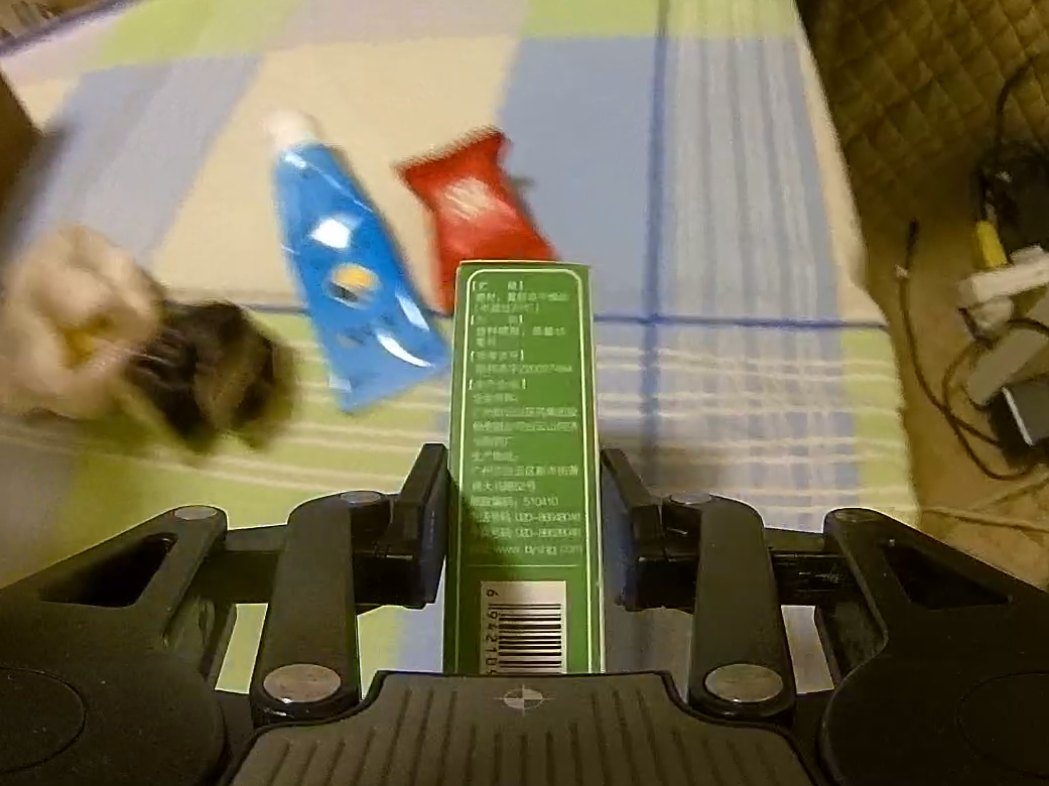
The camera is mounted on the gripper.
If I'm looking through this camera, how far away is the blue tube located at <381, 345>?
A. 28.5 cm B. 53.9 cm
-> A
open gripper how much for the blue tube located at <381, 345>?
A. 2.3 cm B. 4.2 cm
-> B
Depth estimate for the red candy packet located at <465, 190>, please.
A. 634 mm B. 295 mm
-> B
